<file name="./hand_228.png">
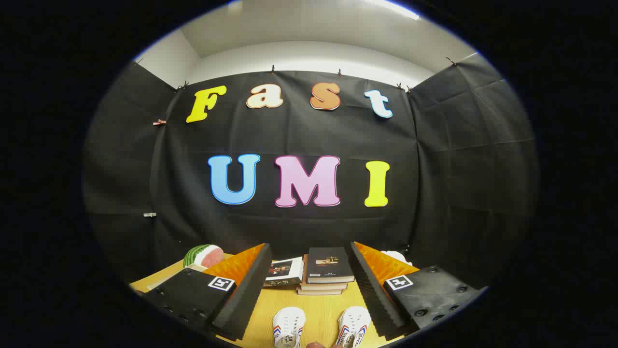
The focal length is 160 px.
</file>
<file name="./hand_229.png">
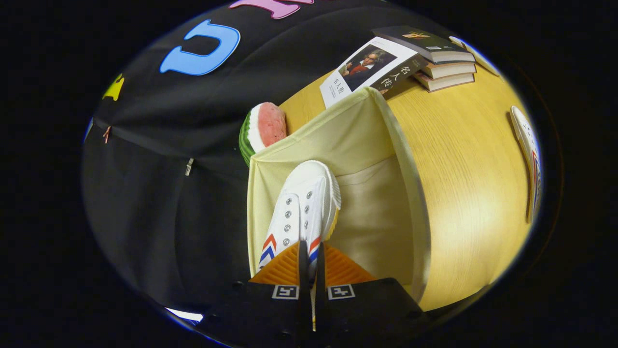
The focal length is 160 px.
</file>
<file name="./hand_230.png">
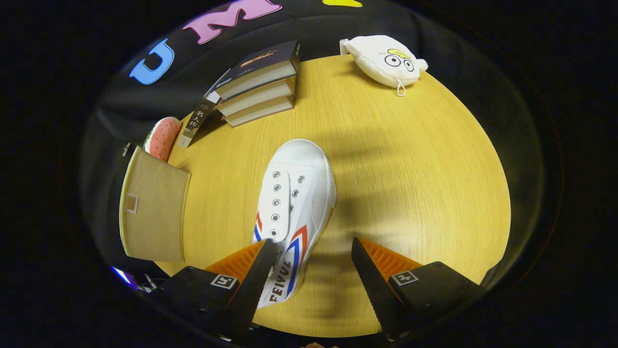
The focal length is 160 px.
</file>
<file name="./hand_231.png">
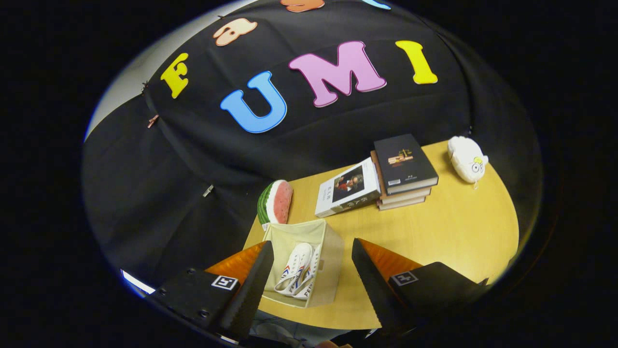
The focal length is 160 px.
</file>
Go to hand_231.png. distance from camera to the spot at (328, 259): 34.9 cm
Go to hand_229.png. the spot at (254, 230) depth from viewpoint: 18.8 cm
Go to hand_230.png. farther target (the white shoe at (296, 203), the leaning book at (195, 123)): The leaning book
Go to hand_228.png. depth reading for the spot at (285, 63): 89.6 cm
